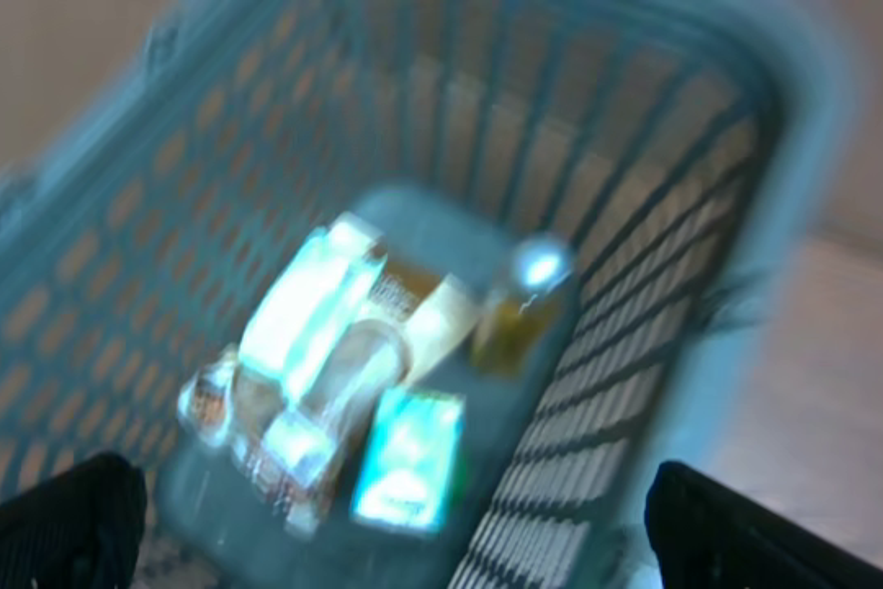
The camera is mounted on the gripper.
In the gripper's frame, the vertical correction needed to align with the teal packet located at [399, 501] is 0.165 m down.
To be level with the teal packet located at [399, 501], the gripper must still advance 0.148 m.
